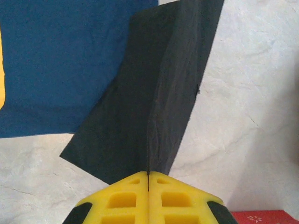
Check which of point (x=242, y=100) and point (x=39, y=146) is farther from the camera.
Point (x=242, y=100).
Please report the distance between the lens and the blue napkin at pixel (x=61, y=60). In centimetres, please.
22.4 centimetres.
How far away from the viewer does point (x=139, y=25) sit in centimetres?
21.7 centimetres.
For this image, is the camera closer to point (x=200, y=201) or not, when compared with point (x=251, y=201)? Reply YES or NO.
YES.
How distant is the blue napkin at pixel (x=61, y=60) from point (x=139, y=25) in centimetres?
10.4 centimetres.
